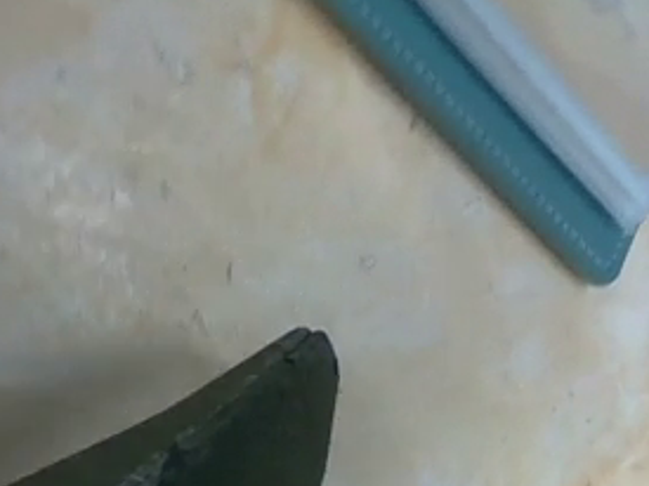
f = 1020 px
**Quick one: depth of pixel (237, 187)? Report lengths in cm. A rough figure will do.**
Approximately 17 centimetres

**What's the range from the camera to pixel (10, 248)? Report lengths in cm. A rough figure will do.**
Approximately 15 centimetres

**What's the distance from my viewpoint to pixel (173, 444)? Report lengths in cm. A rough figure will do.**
Approximately 11 centimetres

